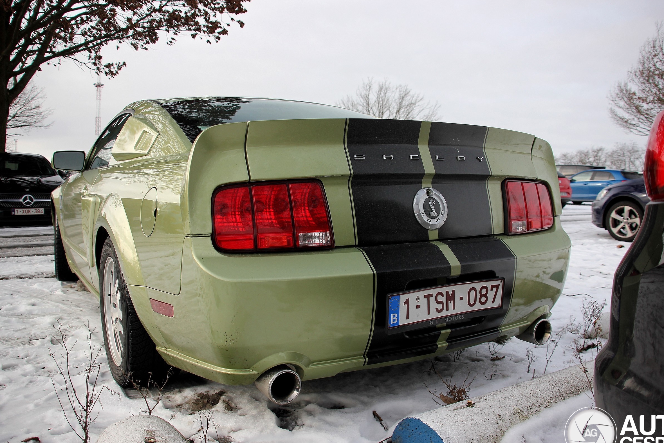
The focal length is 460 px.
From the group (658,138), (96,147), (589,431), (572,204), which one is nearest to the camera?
(658,138)

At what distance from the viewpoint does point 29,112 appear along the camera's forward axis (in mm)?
35183

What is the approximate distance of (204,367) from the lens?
162 cm

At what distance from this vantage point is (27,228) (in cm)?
1004

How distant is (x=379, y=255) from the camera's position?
1.67 metres

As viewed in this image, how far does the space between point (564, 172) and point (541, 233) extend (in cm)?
2100

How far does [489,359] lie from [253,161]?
5.98 feet

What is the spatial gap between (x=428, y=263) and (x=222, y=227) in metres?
0.77

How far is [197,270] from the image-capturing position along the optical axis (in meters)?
1.51

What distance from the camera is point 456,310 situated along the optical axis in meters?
1.81

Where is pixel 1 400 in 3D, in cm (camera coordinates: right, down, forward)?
(-141, 77, 198)

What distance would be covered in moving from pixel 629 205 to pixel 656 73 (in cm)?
1560

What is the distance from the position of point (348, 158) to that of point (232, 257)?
1.80ft

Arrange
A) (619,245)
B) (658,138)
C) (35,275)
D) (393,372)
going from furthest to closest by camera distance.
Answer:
(619,245) > (35,275) > (393,372) > (658,138)

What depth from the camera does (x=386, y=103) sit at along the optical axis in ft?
96.4

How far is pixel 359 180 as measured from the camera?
66.8 inches

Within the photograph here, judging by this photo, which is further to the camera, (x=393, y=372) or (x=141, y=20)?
(x=141, y=20)

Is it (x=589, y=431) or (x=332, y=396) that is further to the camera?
(x=332, y=396)

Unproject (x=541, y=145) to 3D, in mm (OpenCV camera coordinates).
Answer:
(1031, -372, 2245)

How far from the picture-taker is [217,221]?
1551 millimetres

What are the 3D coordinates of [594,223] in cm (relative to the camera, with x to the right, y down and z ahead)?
(451, 3, 781)

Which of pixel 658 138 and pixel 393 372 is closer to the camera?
pixel 658 138

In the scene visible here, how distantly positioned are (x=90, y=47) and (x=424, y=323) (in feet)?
46.3
